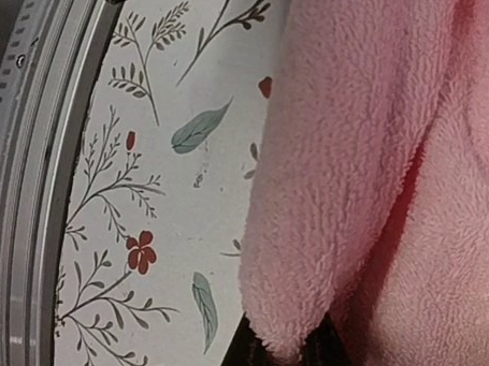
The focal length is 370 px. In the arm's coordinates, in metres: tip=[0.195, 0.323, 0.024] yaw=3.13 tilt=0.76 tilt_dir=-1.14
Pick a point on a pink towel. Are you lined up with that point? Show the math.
Pink towel: pixel (475, 59)
Spot straight below the gripper: (308, 306)
Offset right in the image ~ 0.056 m
Offset up in the image ~ 0.068 m
Image right, in the arm's axes = (cos(yaw), sin(yaw)) = (cos(3.13), sin(3.13)) = (-1.000, 0.012)
Image up, in the arm's axes = (-sin(yaw), cos(yaw)) = (-0.012, -1.000)
Move = offset right * image right + offset up * image up = 0.056 * (-1.000, 0.012) + 0.068 * (-0.012, -1.000) = (-0.057, -0.067) m
Goal = tip + move = (0.195, 0.323) + (-0.057, -0.067) = (0.138, 0.256) m
Length of the move = sqrt((-0.057)**2 + (-0.067)**2) = 0.088 m
Lined up (within 0.02 m)? 0.088 >= 0.02, so no
